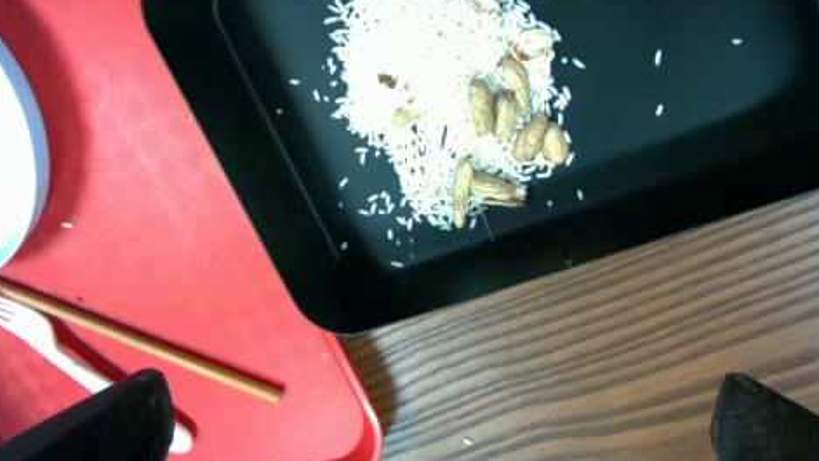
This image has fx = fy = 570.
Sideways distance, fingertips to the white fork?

left: 25.9 centimeters

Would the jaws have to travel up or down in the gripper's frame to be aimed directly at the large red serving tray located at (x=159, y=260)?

down

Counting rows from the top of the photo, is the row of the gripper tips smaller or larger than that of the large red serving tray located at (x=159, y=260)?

larger

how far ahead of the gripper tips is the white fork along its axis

approx. 20.8 centimeters

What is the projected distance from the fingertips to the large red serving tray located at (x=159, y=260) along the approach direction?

approx. 20.5 centimeters

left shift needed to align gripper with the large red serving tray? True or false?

true

